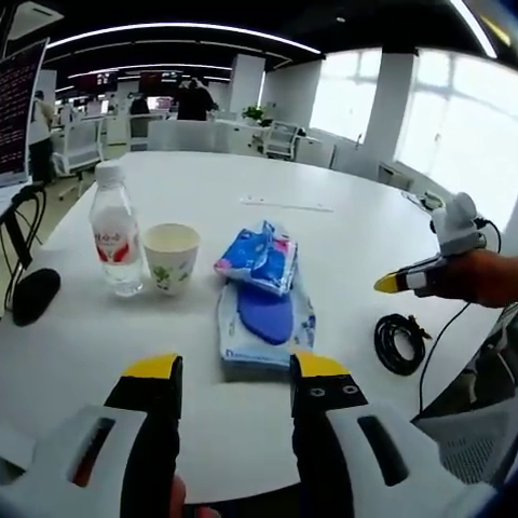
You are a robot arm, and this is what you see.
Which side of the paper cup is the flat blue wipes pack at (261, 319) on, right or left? right
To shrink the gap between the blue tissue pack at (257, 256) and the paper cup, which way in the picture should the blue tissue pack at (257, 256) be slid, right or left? left
